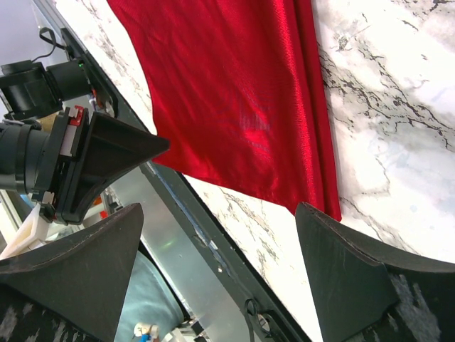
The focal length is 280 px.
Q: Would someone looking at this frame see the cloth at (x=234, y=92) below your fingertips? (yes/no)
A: No.
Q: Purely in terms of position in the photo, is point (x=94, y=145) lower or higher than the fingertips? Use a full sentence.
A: Point (x=94, y=145) is higher in the photo.
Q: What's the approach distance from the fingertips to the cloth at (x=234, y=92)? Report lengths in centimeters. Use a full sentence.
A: Along the gripper's pointing direction, the cloth at (x=234, y=92) lies ahead of the fingertips by 11.4 cm.
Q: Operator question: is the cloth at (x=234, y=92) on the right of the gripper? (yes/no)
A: yes
